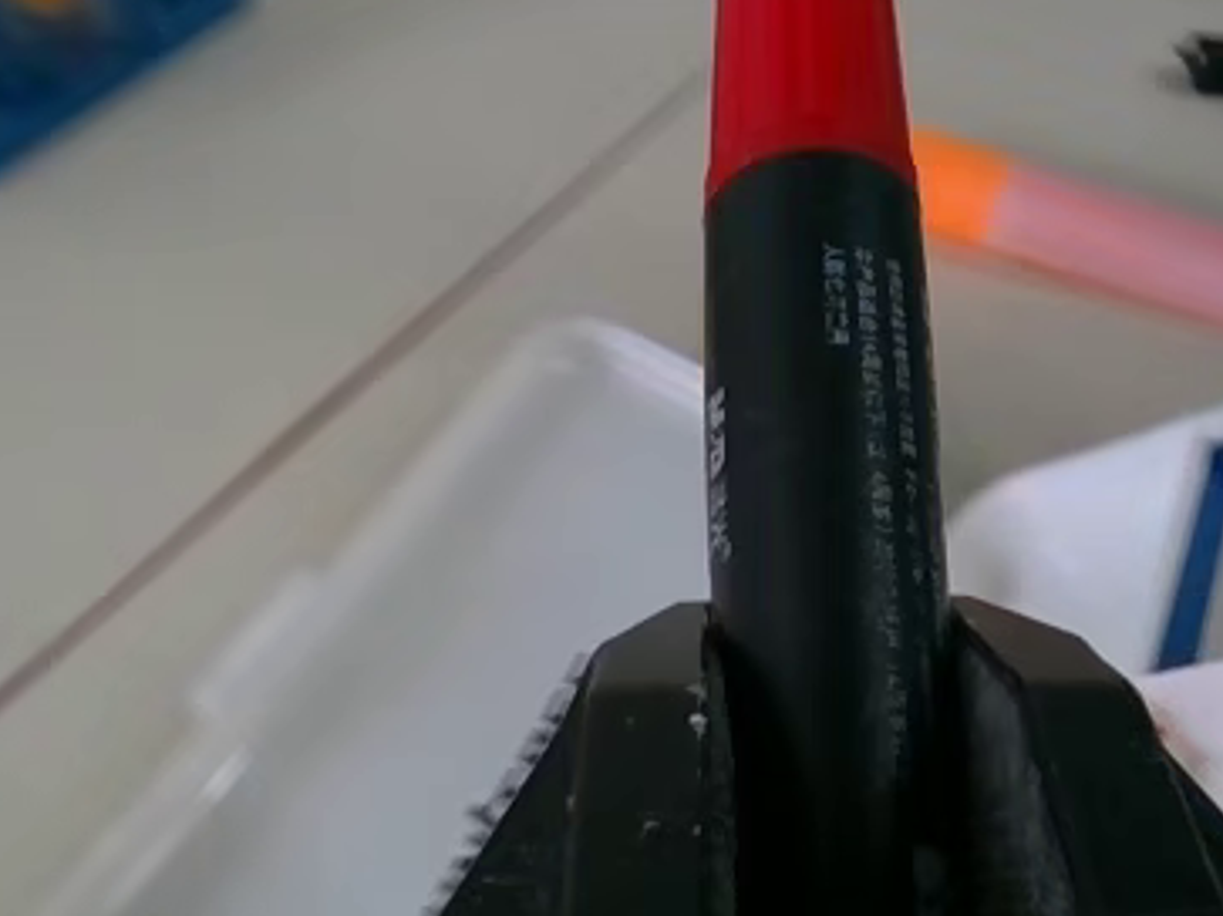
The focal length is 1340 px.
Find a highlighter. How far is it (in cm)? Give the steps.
Pixel: (1106, 240)
Edge pixels: (1092, 292), (1124, 192)
Apparent size = √((1124 − 1092)² + (292 − 192)²) = 105 px
Real size ≈ 2.6 cm
Depth = focal length × real size ÷ apparent size = 1340 × 2.6 ÷ 105 = 33.2 cm
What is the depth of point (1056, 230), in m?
0.318
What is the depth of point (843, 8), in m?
0.110
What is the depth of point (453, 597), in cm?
23.7
